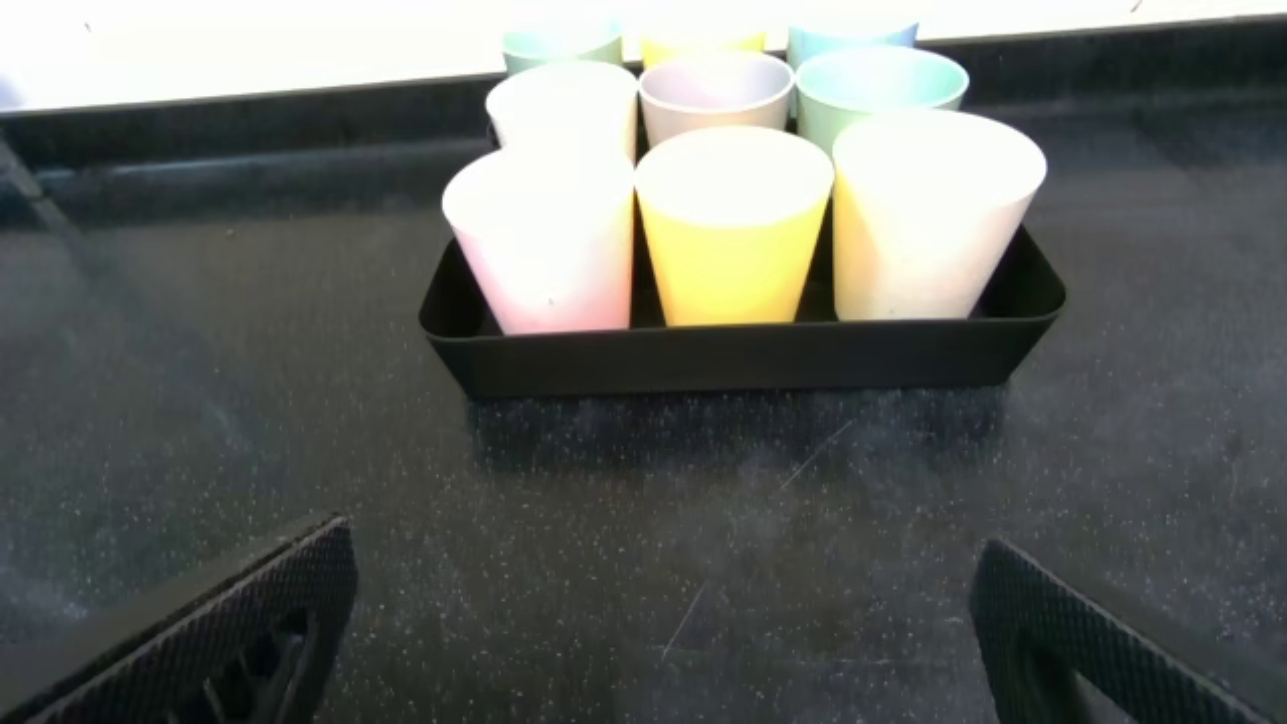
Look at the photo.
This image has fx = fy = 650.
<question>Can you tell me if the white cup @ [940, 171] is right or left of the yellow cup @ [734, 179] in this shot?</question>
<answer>right</answer>
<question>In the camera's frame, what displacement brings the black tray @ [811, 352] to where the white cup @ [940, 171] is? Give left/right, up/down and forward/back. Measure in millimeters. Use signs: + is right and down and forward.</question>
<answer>+57, -76, +10</answer>
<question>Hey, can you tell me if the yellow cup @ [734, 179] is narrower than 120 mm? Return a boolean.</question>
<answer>true</answer>
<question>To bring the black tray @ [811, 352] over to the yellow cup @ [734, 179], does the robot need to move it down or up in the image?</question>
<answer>up</answer>
